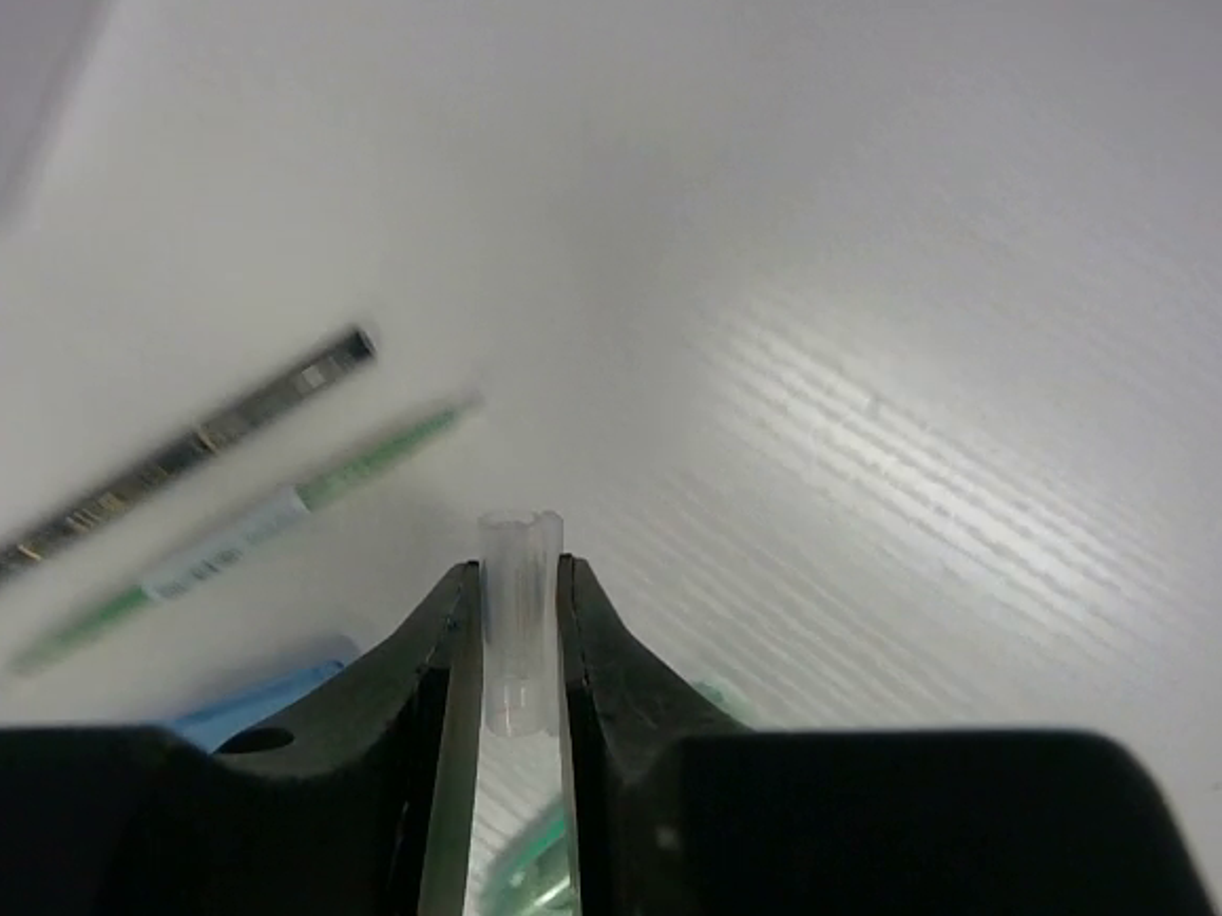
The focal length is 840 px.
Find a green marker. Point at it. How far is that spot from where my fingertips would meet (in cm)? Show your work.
Where the fingertips would meet: at (521, 580), depth ≈ 14.9 cm
Green marker: at (212, 556), depth ≈ 22.4 cm
Forward = object depth - fingertip depth = 22.4 - 14.9 = 7.5 cm
Right of the fingertips ≈ -8.6 cm
Down from the fingertips ≈ 0.3 cm
Straight-line distance = √(forward² + right² + down²) = √(7.5² + (-8.6)² + 0.3²) = 11.4 cm
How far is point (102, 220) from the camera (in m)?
0.229
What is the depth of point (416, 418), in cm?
22.3
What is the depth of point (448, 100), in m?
0.224
